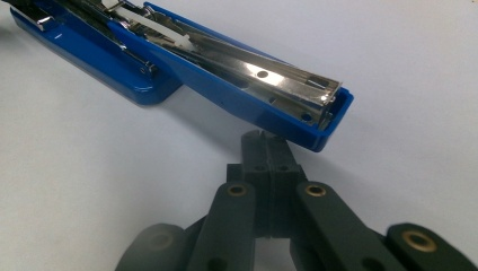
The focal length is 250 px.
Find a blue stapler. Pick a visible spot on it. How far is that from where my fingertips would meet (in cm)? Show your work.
Where the fingertips would meet: pixel (258, 149), depth ≈ 11.2 cm
Blue stapler: pixel (143, 49), depth ≈ 11.3 cm
Ahead = object depth - fingertip depth = 11.3 - 11.2 = 0.1 cm
Right of the fingertips ≈ -5.3 cm
Down from the fingertips ≈ -4.6 cm
Distance = √(ahead² + right² + down²) = √(0.1² + (-5.3)² + (-4.6)²) = 7.0 cm
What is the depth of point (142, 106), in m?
0.130
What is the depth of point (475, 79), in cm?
14.7
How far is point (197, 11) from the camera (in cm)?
17.8
